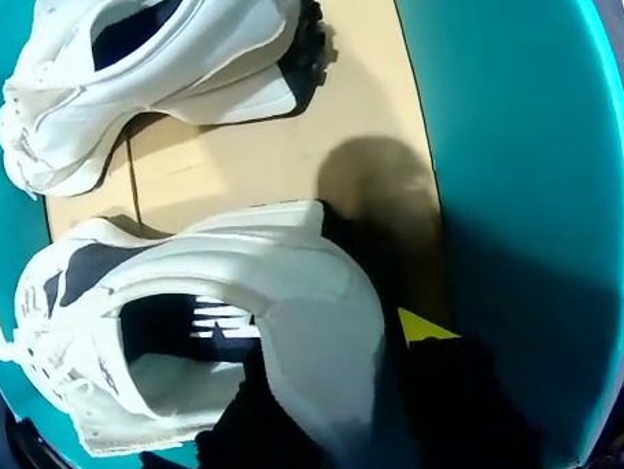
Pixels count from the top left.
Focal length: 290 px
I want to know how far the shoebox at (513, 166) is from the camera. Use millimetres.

Looks like 78 mm.

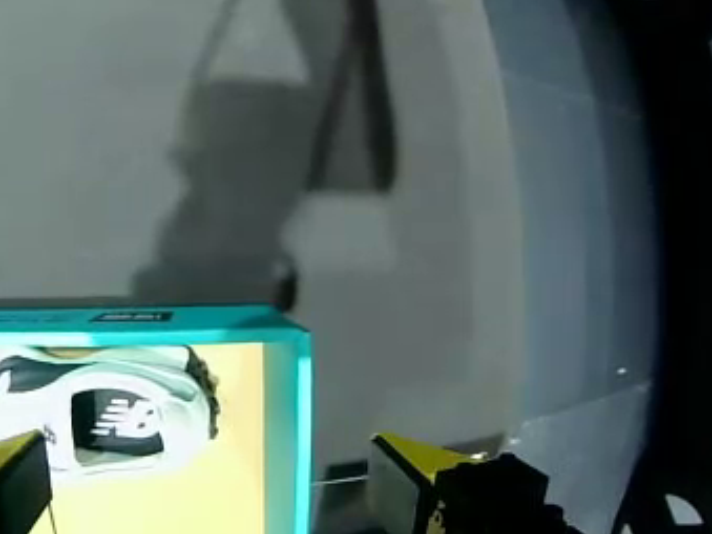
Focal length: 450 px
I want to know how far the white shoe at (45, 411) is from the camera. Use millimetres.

Looks like 227 mm.

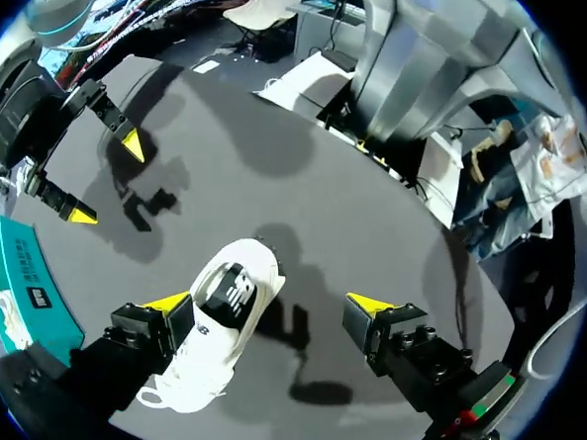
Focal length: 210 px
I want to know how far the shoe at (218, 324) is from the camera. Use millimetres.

Looks like 173 mm.

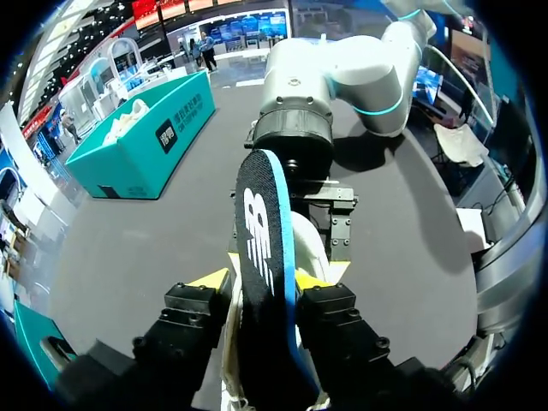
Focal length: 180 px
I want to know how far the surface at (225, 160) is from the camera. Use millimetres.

Looks like 344 mm.

